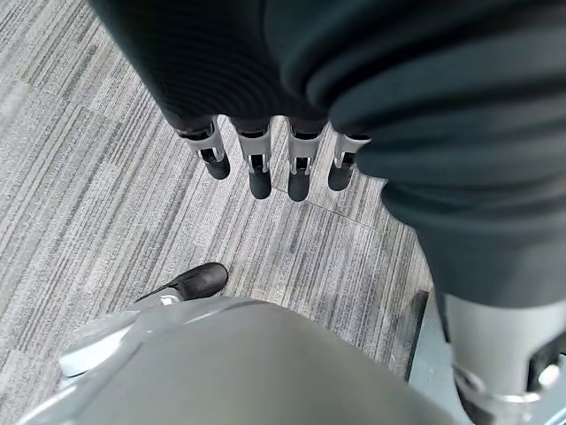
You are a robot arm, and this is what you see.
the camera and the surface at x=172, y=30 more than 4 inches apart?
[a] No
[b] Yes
a

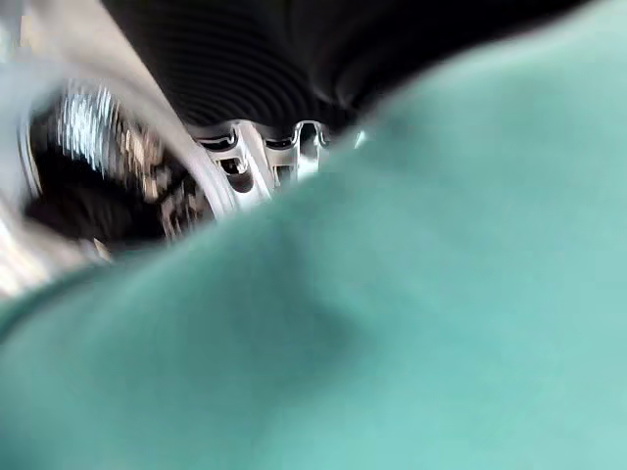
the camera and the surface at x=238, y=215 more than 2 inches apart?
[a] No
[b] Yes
b

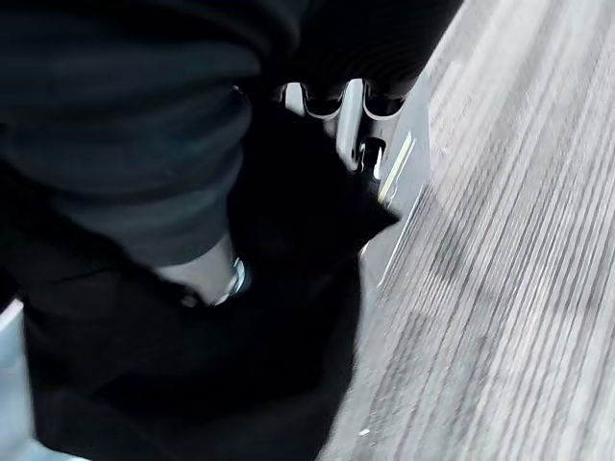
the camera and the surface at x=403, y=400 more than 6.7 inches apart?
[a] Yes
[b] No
a

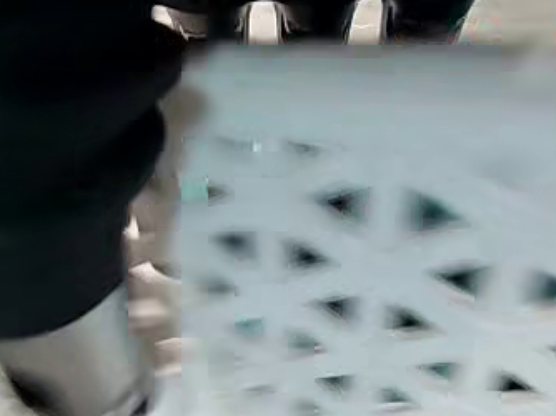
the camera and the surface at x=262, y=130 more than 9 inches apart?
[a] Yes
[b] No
b

